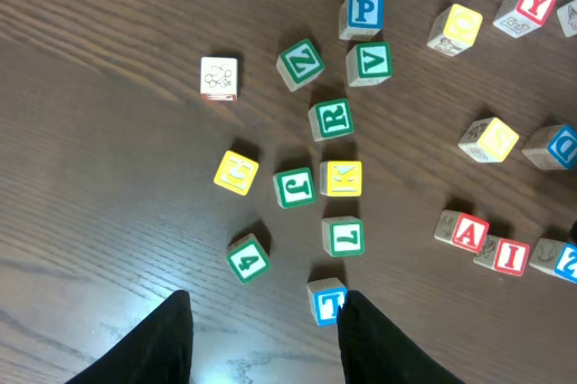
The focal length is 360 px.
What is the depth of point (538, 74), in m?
0.353
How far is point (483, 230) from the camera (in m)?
0.323
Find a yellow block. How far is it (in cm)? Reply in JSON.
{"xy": [234, 175], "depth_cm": 30.6}
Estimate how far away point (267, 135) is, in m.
0.337
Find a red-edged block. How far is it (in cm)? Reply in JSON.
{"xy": [473, 228], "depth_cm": 32.2}
